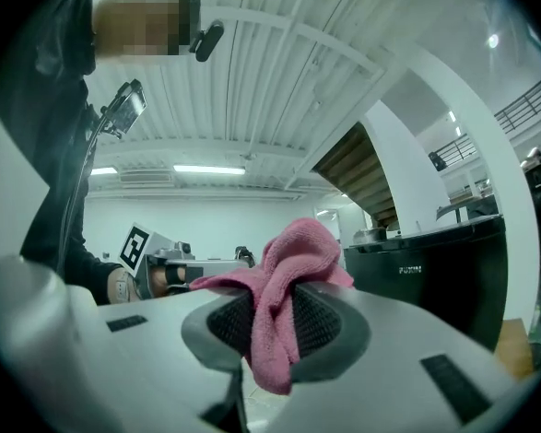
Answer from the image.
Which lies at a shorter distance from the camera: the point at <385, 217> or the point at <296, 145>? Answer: It looks like the point at <296, 145> is nearer.
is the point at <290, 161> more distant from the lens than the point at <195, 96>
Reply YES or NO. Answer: YES
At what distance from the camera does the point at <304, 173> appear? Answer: The camera is 2.68 meters from the point at <304, 173>.
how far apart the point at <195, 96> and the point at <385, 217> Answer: ~4.09 meters
